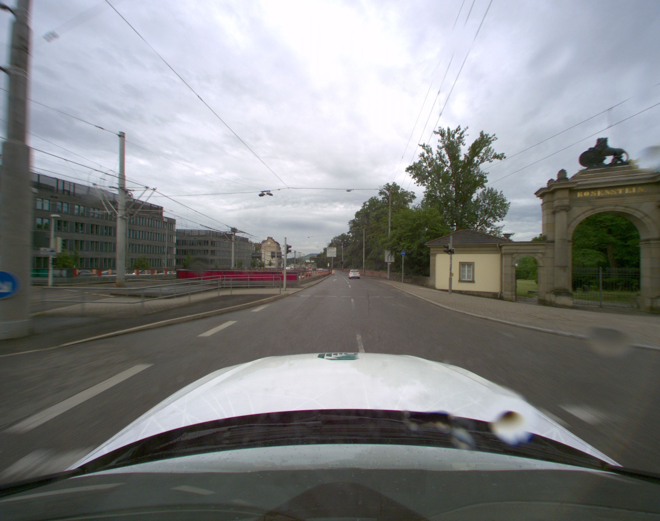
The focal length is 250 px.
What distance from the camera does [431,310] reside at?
7992 millimetres

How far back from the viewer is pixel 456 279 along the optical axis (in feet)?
72.0

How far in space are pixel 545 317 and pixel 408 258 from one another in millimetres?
21087

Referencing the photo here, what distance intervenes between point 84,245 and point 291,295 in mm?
64710

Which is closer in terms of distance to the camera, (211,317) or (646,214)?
(211,317)

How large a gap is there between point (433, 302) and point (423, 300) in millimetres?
916

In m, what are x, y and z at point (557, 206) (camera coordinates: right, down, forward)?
(15.30, -3.53, 16.94)

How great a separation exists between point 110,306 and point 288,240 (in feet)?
28.4

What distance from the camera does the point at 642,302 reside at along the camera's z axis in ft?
53.0

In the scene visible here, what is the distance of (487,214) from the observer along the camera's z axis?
35.7m

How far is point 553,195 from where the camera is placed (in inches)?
694

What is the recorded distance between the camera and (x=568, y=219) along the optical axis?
17206 mm

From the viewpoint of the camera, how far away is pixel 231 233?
39064mm

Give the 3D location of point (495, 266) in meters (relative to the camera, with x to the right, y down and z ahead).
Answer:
(13.48, 0.64, 20.71)

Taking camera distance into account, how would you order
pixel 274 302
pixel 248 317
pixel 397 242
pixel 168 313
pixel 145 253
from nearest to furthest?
pixel 248 317, pixel 168 313, pixel 274 302, pixel 397 242, pixel 145 253

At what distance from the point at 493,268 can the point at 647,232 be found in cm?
859

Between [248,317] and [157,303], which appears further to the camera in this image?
[157,303]

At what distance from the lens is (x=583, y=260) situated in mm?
29288

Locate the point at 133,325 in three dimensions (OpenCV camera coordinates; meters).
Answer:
(-4.67, 1.53, 5.74)

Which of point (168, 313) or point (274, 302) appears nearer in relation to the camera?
point (168, 313)

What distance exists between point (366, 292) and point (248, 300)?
7.17 metres

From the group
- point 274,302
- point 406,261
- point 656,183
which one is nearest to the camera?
point 274,302

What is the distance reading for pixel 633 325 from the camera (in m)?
5.77
